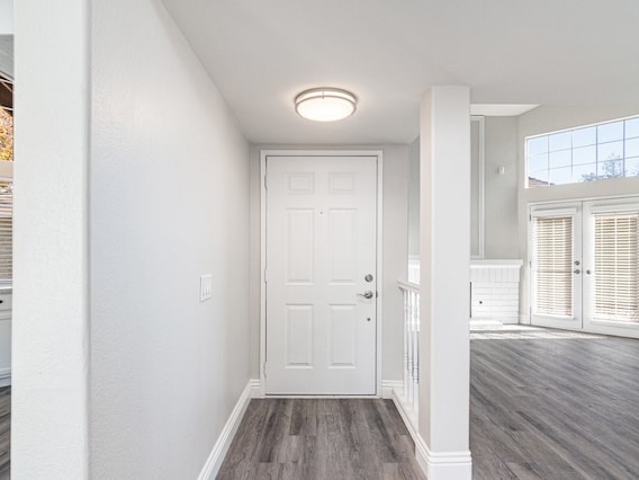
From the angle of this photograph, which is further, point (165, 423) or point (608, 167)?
point (608, 167)

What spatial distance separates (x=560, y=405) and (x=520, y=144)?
16.2 ft

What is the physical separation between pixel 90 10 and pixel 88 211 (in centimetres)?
52

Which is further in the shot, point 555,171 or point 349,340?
point 555,171

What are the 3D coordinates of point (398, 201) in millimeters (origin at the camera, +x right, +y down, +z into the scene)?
(715, -352, 3159)

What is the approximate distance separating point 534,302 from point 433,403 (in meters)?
5.19

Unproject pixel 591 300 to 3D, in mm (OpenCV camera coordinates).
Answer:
(4339, 962, 5631)

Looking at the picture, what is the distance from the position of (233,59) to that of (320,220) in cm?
165

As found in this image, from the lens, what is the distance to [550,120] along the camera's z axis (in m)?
6.14

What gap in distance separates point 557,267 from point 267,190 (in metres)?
5.39

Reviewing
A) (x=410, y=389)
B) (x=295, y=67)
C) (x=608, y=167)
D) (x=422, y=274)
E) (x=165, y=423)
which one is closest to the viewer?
(x=165, y=423)

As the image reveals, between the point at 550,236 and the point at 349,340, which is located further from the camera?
the point at 550,236

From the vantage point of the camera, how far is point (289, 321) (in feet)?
10.3

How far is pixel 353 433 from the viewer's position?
8.21 ft

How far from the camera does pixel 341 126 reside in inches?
107

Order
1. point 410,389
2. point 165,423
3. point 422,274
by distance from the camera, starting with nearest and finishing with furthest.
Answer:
1. point 165,423
2. point 422,274
3. point 410,389

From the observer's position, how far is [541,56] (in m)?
1.71

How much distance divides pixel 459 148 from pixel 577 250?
5.09 m

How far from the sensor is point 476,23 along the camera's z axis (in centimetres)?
143

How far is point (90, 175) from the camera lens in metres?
0.90

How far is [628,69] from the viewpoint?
1855mm

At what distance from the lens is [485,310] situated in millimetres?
6263

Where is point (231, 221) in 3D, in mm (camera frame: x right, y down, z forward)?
(-623, -131, 2429)
